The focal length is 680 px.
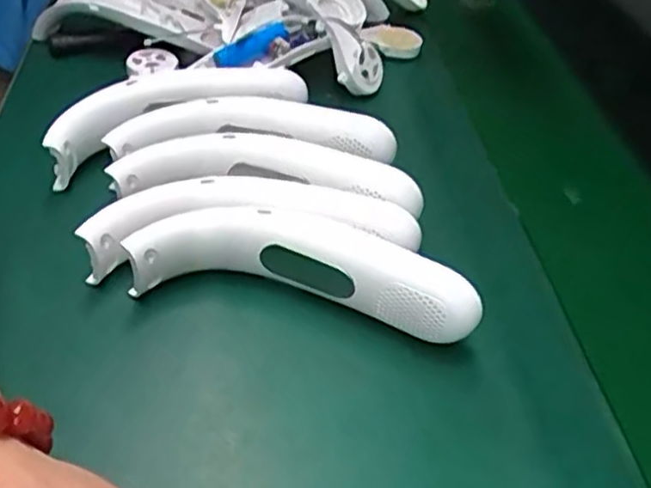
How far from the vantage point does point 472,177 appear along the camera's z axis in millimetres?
565

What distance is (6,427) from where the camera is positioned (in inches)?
10.19

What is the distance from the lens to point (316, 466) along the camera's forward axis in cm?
33.4

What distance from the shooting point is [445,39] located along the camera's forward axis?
2.807 ft

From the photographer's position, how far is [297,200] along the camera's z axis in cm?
40.3

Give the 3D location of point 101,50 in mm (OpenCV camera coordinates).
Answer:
(-196, -170, 586)

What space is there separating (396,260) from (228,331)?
0.339ft

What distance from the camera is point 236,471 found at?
0.330 meters

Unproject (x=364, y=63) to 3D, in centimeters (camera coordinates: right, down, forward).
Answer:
(3.3, -15.3, 57.3)

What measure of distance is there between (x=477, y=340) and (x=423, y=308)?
47mm

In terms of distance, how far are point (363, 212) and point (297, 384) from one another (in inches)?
4.22

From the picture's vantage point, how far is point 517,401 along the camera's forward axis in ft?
1.224

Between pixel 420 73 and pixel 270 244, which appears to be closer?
pixel 270 244

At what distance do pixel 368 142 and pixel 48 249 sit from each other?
0.226 m

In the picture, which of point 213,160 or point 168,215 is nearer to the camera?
point 168,215

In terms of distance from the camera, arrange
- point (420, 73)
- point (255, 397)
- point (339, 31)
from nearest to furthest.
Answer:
point (255, 397) < point (339, 31) < point (420, 73)

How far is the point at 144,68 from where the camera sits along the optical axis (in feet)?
1.855

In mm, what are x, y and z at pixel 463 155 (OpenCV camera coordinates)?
(118, -76, 584)

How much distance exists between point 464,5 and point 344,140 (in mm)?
408

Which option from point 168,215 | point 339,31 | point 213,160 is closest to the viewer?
point 168,215

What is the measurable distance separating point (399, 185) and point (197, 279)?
139mm

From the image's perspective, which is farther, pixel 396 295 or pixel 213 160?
pixel 213 160

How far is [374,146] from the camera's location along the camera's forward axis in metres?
0.463
